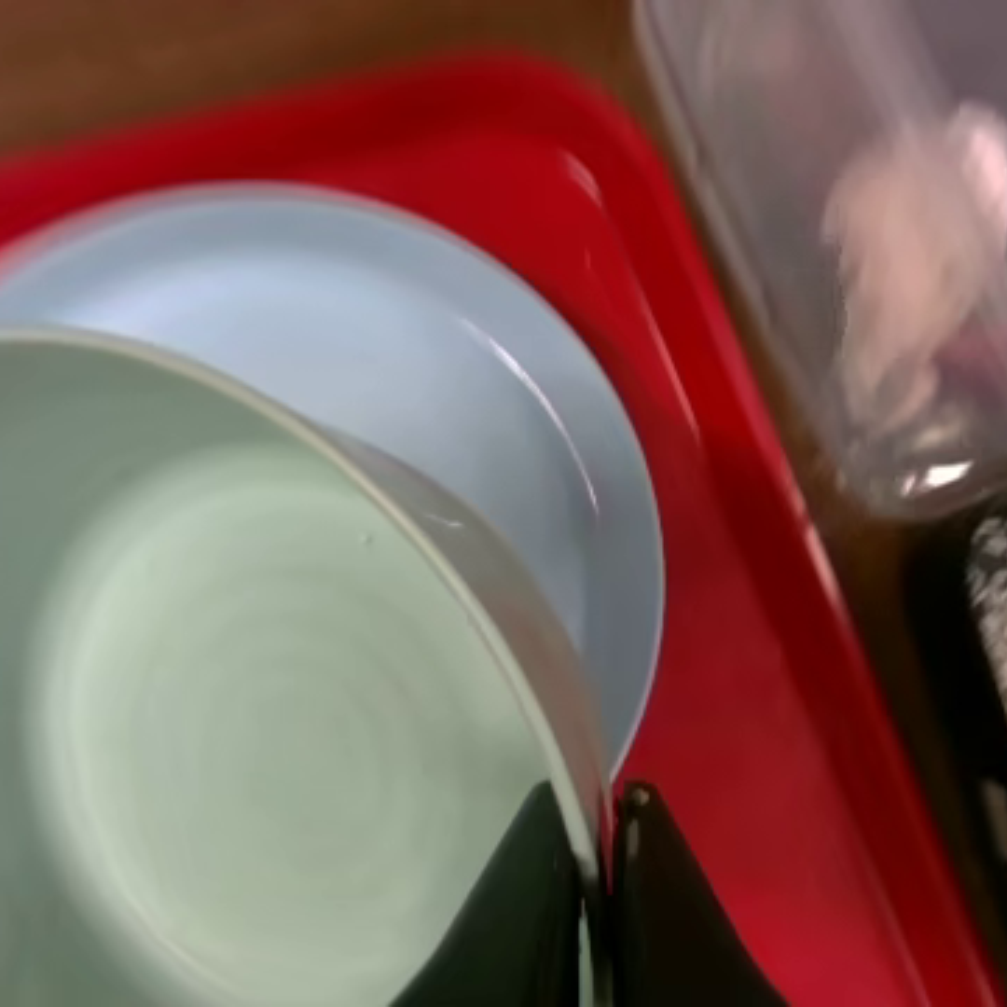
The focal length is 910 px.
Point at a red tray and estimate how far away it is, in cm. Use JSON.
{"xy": [479, 141], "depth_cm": 25.2}
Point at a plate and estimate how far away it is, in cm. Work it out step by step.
Pixel: (306, 289)
Edge pixels: (71, 218), (662, 581)
Apparent span = sqrt((662 - 71)^2 + (581 - 218)^2) = 694 px
Real span: about 16.4 cm
Depth = focal length * real span / apparent span = 910 * 16.4 / 694 = 21.5 cm
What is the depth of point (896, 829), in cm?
23.8
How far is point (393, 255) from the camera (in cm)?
22.6
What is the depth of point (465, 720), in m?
0.127
